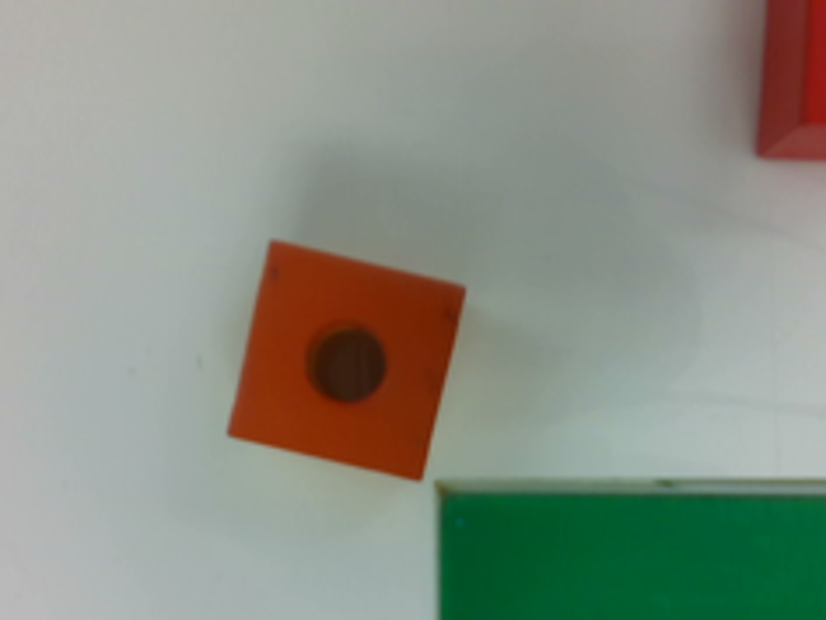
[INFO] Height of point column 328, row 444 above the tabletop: 3.3 cm
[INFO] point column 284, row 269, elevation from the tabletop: 3.1 cm
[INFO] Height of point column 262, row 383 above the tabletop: 3.2 cm
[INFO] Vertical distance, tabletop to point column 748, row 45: 0.0 cm
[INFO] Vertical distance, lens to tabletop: 22.8 cm
